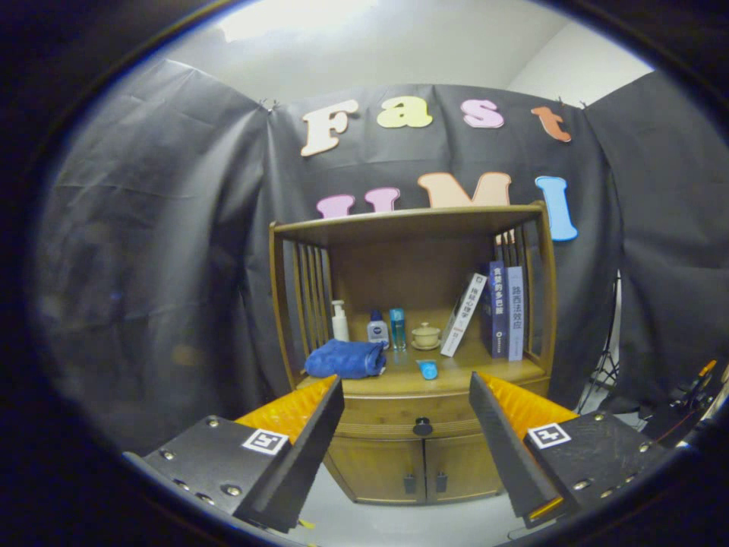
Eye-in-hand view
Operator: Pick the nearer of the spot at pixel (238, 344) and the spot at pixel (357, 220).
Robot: The spot at pixel (357, 220).
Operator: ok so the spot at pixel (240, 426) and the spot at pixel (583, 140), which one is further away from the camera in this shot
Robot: The spot at pixel (583, 140).
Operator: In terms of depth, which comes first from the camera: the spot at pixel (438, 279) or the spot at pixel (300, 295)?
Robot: The spot at pixel (300, 295).
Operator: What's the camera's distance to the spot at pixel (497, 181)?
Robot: About 79.9 cm.
